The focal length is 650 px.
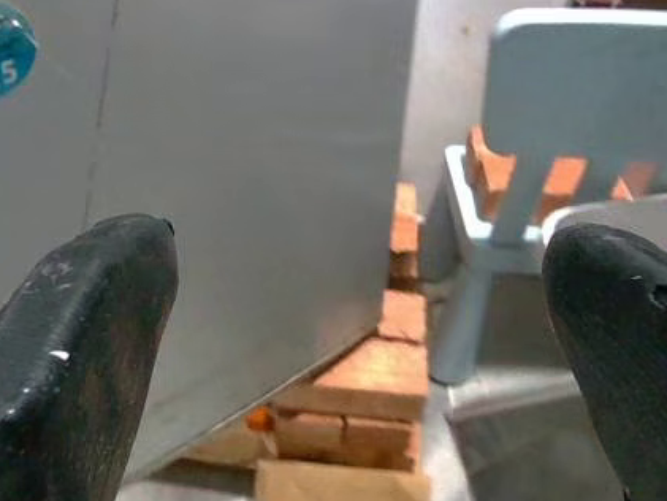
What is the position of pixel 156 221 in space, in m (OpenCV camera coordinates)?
(-0.028, -0.005, 0.099)

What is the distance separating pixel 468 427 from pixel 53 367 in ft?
3.155

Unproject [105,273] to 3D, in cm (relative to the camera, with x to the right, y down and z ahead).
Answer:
(-2.6, 0.3, 7.4)

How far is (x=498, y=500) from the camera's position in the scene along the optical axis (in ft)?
2.914

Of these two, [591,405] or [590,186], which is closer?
[591,405]

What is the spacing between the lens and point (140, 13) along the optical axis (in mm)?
383

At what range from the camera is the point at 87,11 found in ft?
1.168

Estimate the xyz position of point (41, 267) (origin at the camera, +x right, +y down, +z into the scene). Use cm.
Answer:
(-3.5, 0.2, 7.5)

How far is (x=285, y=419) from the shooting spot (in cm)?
85.0

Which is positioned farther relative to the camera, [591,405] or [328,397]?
[328,397]

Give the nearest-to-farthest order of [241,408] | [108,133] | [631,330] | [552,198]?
[631,330]
[108,133]
[241,408]
[552,198]

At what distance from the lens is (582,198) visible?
826 millimetres

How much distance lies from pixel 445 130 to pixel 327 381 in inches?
20.25

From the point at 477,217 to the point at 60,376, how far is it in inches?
34.81

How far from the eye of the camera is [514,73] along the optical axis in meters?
0.680

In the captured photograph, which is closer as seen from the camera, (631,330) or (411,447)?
(631,330)

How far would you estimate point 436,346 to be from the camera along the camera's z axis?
39.28 inches

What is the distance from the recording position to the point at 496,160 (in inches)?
35.91

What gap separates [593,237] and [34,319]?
0.074 metres

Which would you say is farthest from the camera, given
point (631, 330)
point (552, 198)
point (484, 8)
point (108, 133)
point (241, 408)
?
point (484, 8)

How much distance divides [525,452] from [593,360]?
0.918 m

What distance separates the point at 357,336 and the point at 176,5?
1.734 feet

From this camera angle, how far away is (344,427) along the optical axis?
844mm
